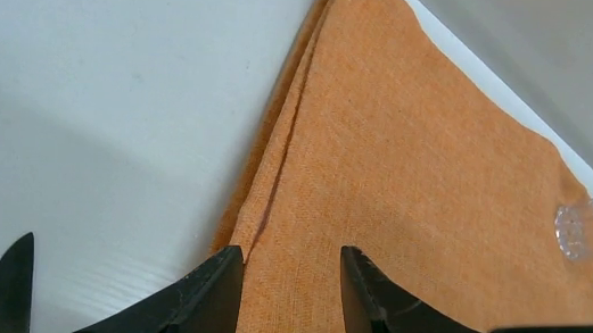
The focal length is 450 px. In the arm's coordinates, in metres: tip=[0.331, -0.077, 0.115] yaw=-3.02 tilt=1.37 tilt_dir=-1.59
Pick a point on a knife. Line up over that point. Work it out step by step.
Knife: pixel (11, 281)
Spot straight below the gripper: (182, 311)
Gap right in the picture ≈ -0.076 m
Gap up in the picture ≈ 0.004 m
Picture right, in the arm's axes = (cos(yaw), sin(yaw)) = (cos(-3.02), sin(-3.02)) = (-0.993, -0.121)
Picture up, in the arm's axes = (-sin(yaw), cos(yaw)) = (0.121, -0.993)
Move = gap right · picture right + gap up · picture up = -0.076 · (-0.993, -0.121) + 0.004 · (0.121, -0.993) = (0.076, 0.005) m
Goal = tip + move = (0.331, -0.077) + (0.076, 0.005) = (0.407, -0.072) m
Distance to move = √(0.076² + 0.005²) = 0.076 m
Lined up before moving (within 0.02 m)? 0.076 ≥ 0.02, so no
